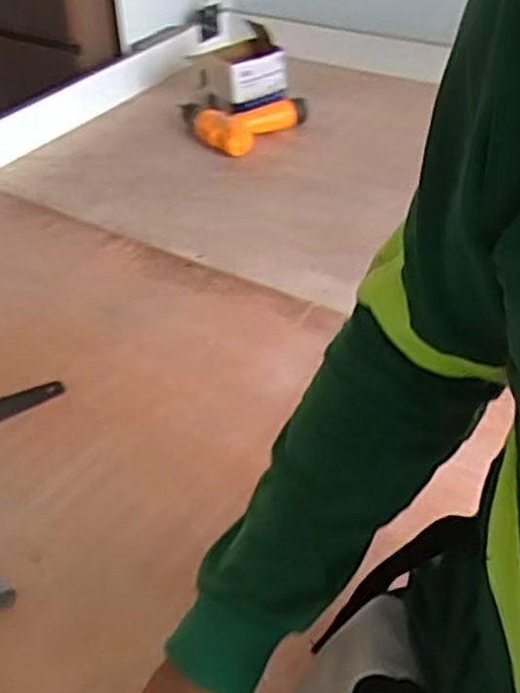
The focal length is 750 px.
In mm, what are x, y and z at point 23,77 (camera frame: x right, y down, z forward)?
(-472, -537, 1471)

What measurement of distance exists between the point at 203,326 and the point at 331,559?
0.52 m

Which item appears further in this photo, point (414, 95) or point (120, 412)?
point (414, 95)

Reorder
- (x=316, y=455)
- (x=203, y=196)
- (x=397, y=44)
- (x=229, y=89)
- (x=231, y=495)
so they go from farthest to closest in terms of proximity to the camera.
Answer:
(x=397, y=44) > (x=229, y=89) > (x=203, y=196) > (x=231, y=495) > (x=316, y=455)

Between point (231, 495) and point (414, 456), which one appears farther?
point (231, 495)

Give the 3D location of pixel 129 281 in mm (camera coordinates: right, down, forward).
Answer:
(-176, -88, 1000)

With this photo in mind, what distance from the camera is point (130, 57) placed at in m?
1.39

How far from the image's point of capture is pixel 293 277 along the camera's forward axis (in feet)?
3.32

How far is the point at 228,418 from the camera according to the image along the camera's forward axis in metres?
0.82

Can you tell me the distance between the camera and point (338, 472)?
428 millimetres

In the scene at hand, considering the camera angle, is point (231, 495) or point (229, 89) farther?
point (229, 89)

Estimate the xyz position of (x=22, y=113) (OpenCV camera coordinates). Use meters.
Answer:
(-0.395, -0.387, 1.227)

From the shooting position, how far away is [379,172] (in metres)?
1.21

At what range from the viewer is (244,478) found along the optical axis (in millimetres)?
748

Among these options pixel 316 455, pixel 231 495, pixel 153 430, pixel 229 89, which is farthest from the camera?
pixel 229 89

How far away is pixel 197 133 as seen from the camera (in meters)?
1.28

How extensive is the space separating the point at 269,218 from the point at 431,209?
80.4 centimetres

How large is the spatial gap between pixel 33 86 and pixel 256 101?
1.582 feet

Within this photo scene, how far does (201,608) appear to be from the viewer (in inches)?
16.89

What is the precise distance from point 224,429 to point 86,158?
662mm

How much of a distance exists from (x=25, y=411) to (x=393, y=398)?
52.7cm

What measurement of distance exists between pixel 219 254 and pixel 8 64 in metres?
0.71

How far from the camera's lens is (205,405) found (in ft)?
2.74
